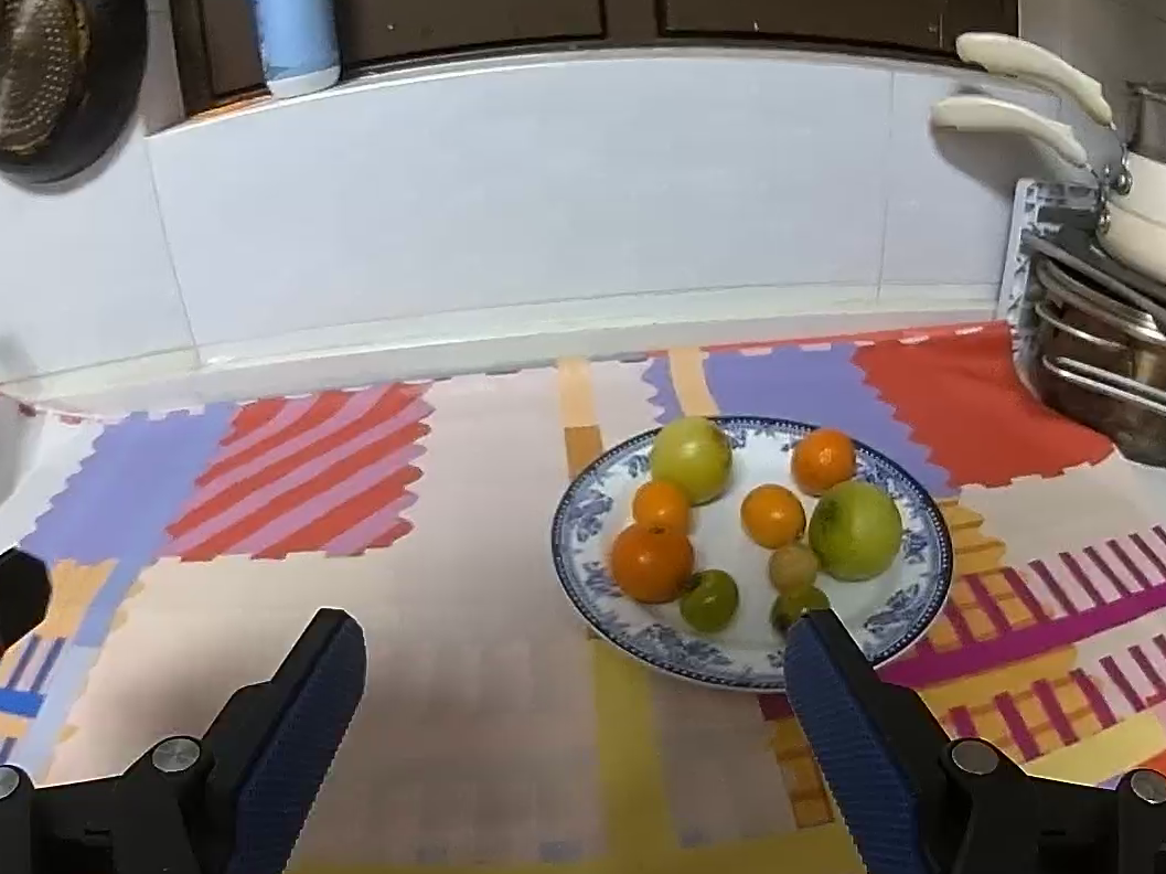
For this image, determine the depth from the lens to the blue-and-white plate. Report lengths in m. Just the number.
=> 0.298
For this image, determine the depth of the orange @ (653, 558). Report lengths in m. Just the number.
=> 0.315
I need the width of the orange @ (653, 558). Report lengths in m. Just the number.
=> 0.041
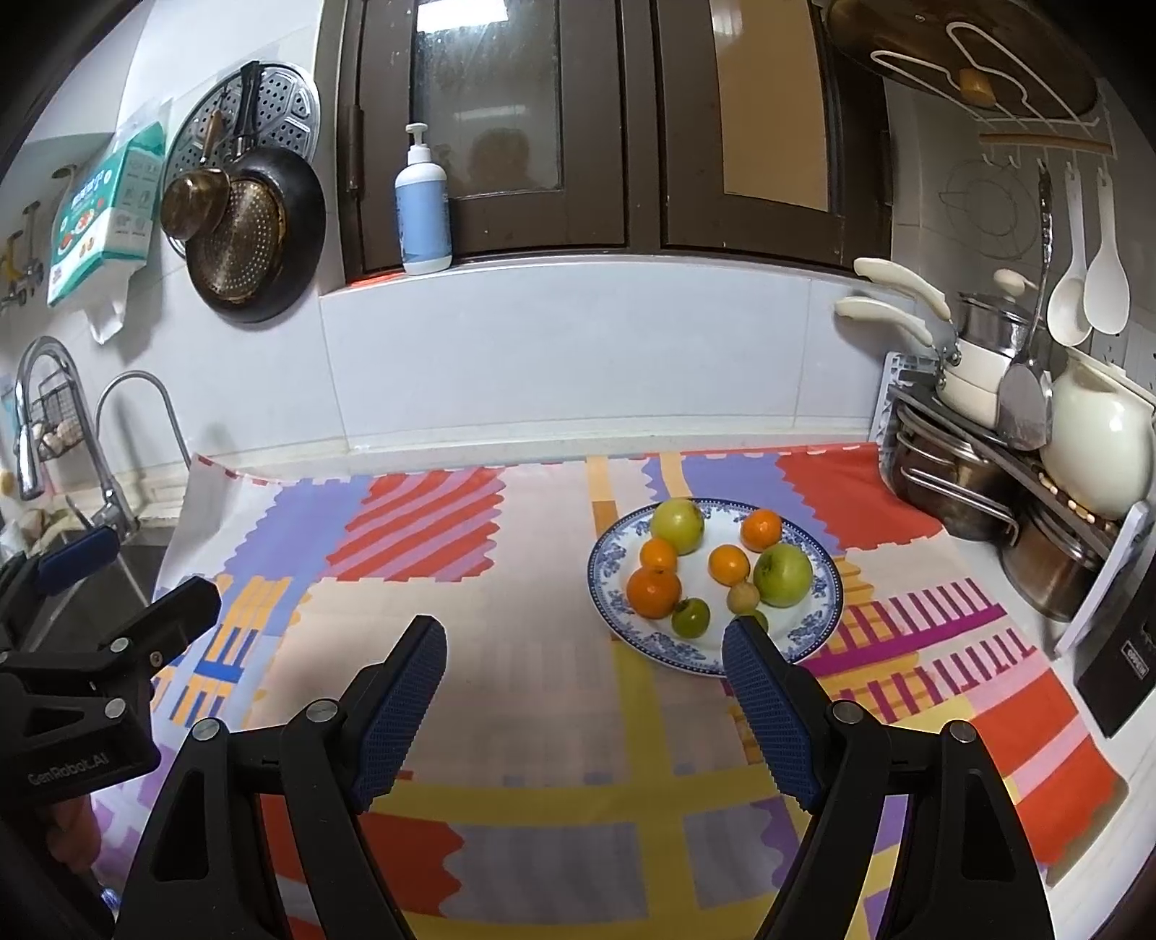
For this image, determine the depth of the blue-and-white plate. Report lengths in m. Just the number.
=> 0.300
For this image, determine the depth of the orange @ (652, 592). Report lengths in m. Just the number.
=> 0.316
